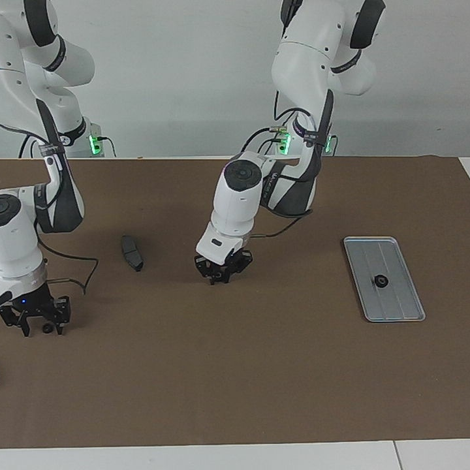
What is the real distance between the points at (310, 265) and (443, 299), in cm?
32.5
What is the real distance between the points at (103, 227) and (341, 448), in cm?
75.3
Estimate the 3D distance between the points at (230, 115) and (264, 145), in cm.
52.8
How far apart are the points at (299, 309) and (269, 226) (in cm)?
25.0
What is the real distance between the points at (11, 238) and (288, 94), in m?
0.579
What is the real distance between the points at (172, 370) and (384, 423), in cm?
44.2
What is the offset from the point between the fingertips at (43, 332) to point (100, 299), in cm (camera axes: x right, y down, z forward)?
11.5, -6.4, 6.0
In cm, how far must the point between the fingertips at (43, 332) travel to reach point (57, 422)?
19.6
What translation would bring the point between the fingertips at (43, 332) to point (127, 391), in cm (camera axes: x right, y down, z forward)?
20.0, 10.8, -6.5
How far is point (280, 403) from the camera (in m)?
0.826
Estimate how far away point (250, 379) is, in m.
0.855
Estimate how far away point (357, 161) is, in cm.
124.3
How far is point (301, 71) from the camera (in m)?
0.752
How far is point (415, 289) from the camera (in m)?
0.987
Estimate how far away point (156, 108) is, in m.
1.850
